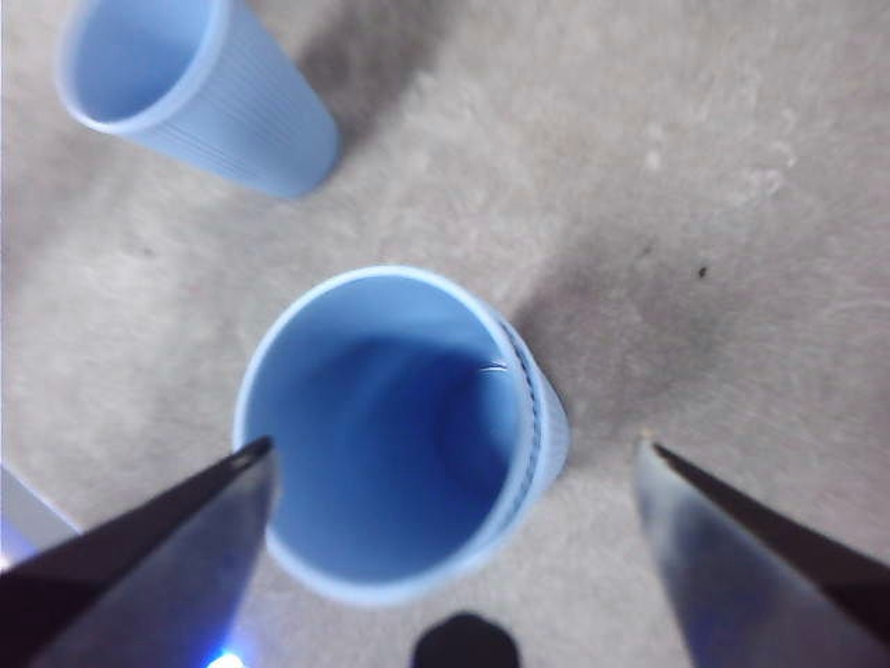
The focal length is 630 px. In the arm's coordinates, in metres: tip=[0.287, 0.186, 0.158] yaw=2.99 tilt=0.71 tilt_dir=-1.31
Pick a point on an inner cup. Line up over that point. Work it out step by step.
Inner cup: at (131, 49)
Where the gripper would land: (560, 480)
Offset right in the image ~ -0.170 m
Offset up in the image ~ 0.182 m
Image right, in the arm's axes = (cos(yaw), sin(yaw)) = (cos(2.99), sin(2.99)) = (-0.989, 0.151)
Image up, in the arm's axes = (-sin(yaw), cos(yaw)) = (-0.151, -0.989)
Move = offset right * image right + offset up * image up = -0.170 * (-0.989, 0.151) + 0.182 * (-0.151, -0.989) = (0.141, -0.206) m
Goal = tip + move = (0.287, 0.186) + (0.141, -0.206) = (0.428, -0.020) m
Length of the move = sqrt(0.141**2 + (-0.206)**2) = 0.250 m
Lined up before moving (within 0.02 m)? 0.250 >= 0.02, so no
